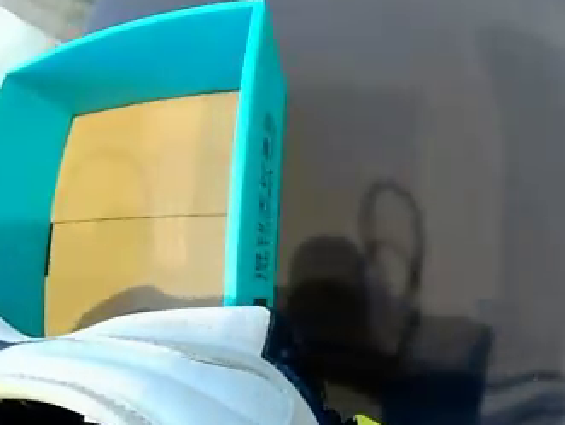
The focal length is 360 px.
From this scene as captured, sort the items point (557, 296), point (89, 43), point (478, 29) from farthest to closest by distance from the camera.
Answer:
point (478, 29) → point (557, 296) → point (89, 43)

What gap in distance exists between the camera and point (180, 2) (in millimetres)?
454

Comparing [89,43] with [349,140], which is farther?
[349,140]

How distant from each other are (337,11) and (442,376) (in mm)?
448

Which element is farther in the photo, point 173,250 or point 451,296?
point 173,250

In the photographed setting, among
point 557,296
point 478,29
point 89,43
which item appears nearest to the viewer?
point 89,43

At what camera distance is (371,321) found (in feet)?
1.070

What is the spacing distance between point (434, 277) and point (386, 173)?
11.6cm

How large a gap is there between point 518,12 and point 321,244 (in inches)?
17.83

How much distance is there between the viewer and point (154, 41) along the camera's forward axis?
296 millimetres

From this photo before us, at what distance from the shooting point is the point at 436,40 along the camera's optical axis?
0.388 meters

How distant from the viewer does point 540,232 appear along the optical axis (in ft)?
1.056

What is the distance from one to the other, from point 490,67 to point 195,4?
1.316 ft

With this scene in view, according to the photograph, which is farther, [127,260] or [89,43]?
[127,260]

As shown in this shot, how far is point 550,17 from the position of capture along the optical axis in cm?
38.4

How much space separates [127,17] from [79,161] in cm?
24.4

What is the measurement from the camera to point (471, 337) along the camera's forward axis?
0.309m

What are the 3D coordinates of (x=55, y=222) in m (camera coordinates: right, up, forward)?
(-0.286, 0.001, 0.390)

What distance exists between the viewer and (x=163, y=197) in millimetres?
376

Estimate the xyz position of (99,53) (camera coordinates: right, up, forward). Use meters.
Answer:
(-0.181, 0.163, 0.301)

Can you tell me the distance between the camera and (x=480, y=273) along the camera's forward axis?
0.322m

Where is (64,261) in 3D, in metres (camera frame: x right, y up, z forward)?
(-0.266, -0.046, 0.377)

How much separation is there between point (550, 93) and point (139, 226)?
524mm
